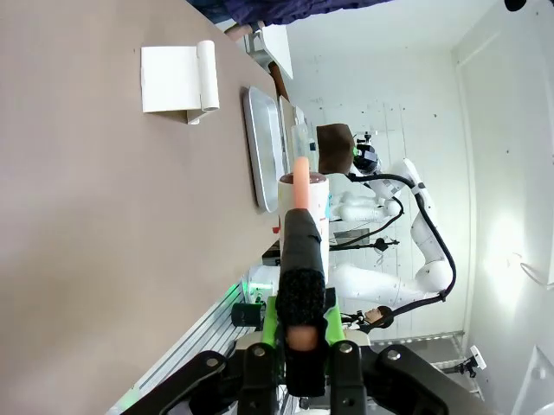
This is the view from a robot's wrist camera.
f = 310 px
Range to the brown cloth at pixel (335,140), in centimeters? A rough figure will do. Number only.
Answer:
94
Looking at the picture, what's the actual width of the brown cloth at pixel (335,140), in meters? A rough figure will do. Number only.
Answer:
0.10
